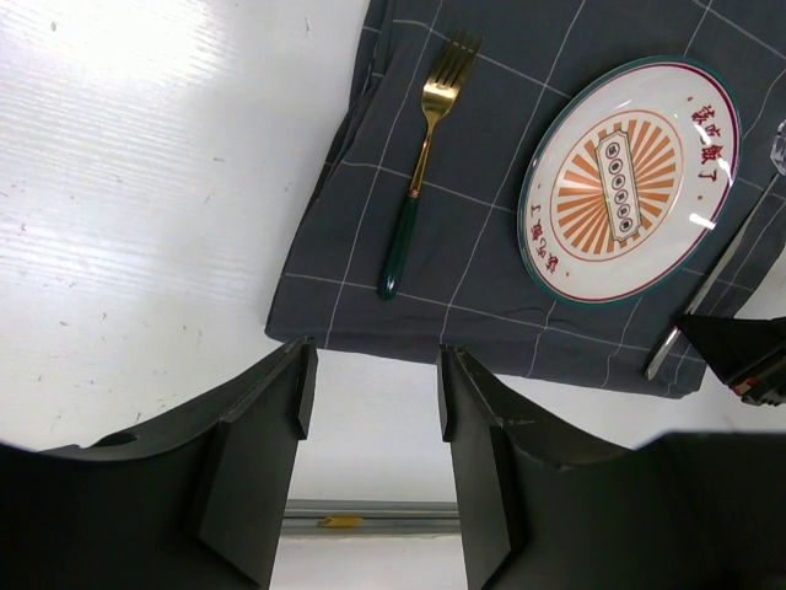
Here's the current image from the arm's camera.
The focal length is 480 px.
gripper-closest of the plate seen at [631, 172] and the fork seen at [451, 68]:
The fork.
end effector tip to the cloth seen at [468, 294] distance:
26.2 cm.
